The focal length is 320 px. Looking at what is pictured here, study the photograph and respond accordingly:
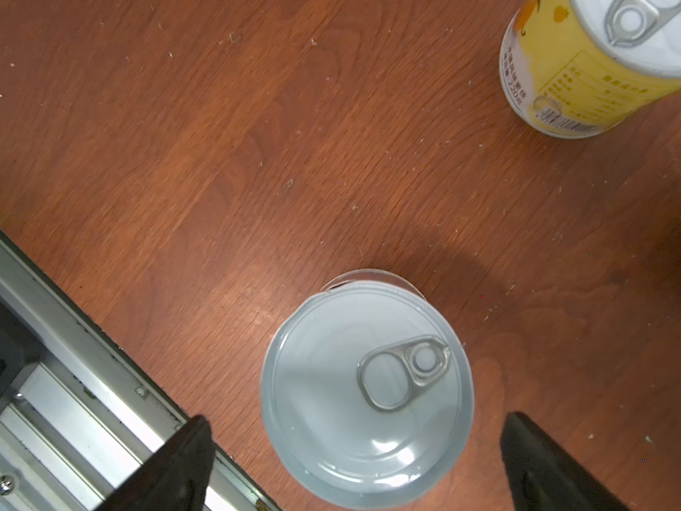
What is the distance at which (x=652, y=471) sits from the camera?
0.160 meters

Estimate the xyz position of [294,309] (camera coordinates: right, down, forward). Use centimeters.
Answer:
(-2.5, 2.7, 18.1)

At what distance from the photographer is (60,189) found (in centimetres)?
19.7

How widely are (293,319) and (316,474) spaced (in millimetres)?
52

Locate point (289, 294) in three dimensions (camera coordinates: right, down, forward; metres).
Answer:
(-0.028, 0.020, 0.181)

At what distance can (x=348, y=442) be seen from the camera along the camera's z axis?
0.386 ft

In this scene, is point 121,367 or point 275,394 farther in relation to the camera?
point 121,367

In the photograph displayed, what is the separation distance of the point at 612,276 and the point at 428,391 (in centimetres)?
12.3

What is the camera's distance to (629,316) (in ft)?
0.523

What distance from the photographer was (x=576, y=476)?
0.066 meters

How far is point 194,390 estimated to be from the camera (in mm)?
190

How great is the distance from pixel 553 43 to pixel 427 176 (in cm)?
7.3

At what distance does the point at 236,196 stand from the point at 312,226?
0.046 meters

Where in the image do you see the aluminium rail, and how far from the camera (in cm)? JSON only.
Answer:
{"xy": [78, 346], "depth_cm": 19.7}

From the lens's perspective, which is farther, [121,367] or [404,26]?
[121,367]

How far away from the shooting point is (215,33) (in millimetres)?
183

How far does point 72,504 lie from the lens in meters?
0.197

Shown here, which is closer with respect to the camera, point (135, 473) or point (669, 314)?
point (135, 473)
